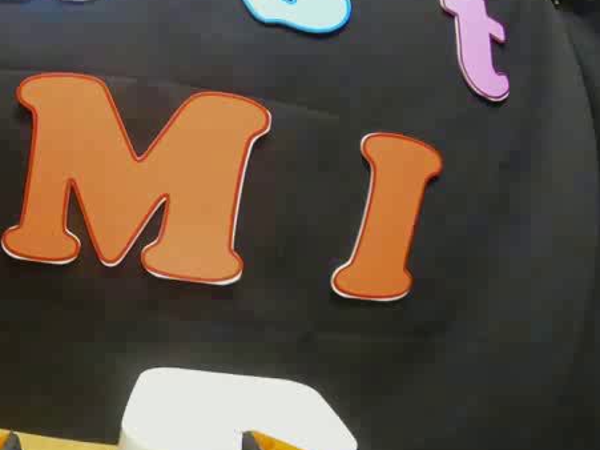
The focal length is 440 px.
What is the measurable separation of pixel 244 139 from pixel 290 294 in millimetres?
275

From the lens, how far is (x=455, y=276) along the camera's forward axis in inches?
30.81

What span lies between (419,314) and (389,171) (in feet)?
0.965

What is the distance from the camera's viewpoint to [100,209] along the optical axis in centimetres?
53.2

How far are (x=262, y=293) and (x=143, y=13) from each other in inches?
19.90

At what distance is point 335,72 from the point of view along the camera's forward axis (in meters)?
0.644

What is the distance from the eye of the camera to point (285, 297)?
2.160 feet

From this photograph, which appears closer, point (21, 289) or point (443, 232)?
point (21, 289)

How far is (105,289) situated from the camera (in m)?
0.552

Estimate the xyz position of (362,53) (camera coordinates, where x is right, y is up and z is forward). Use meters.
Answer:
(0.128, 0.314, 0.660)

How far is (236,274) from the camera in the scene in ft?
2.033

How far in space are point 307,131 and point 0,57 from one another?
466 millimetres

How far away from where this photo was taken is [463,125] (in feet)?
2.471

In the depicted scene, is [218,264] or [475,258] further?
[475,258]

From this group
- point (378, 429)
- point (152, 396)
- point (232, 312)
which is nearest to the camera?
point (152, 396)

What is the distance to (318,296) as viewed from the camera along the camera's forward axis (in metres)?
0.680

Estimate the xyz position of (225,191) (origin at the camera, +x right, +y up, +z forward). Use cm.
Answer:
(-10.4, 5.4, 59.5)

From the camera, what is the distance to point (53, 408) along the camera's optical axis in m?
0.547

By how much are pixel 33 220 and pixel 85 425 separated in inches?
15.93

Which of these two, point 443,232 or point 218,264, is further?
point 443,232

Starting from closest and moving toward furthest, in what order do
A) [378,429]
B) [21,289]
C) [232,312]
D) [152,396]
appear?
[152,396] → [21,289] → [232,312] → [378,429]

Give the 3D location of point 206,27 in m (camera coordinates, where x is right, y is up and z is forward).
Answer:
(-0.109, 0.331, 0.560)

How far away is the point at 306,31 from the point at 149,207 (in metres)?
0.400
